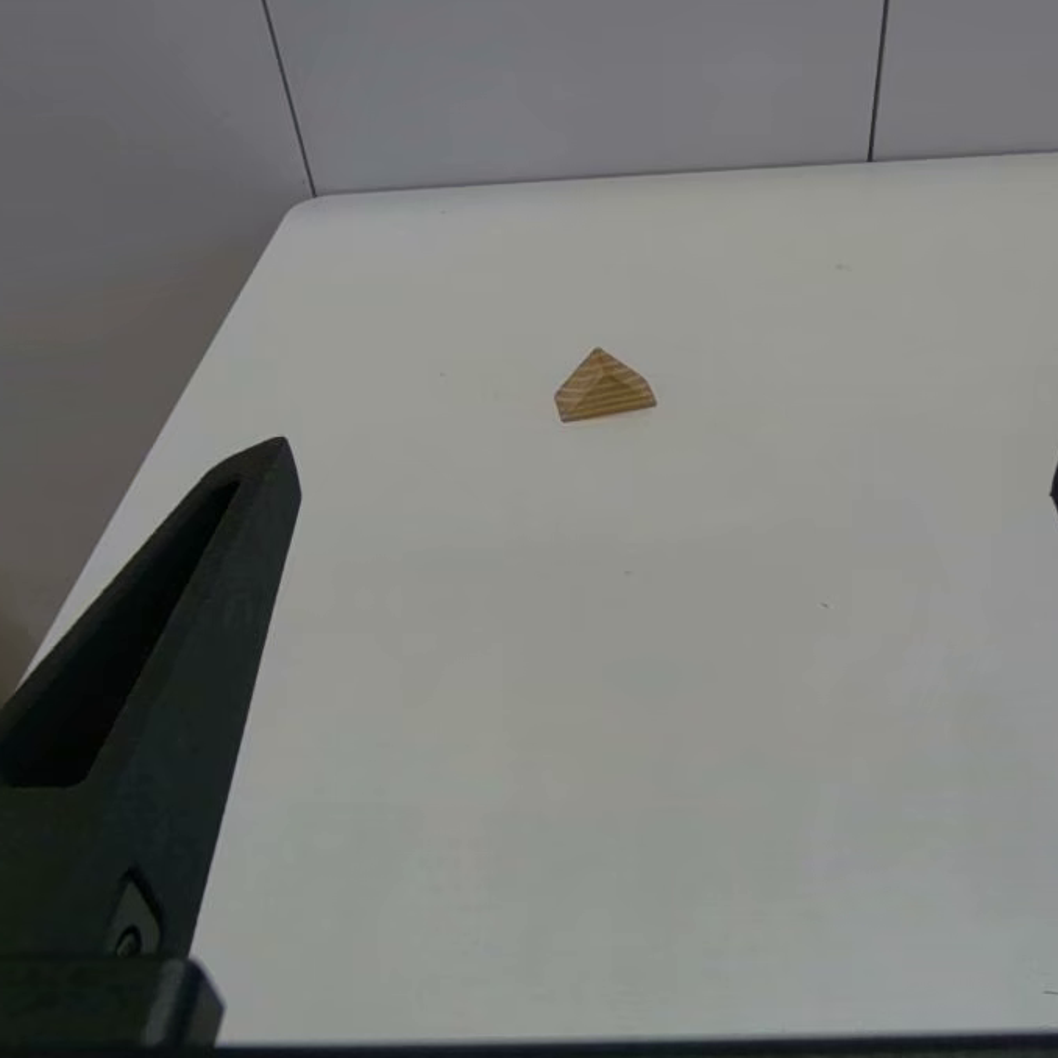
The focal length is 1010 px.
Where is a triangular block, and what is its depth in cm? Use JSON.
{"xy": [606, 389], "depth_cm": 49.4}
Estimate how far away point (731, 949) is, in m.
0.30
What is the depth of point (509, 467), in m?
0.47
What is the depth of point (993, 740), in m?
0.35
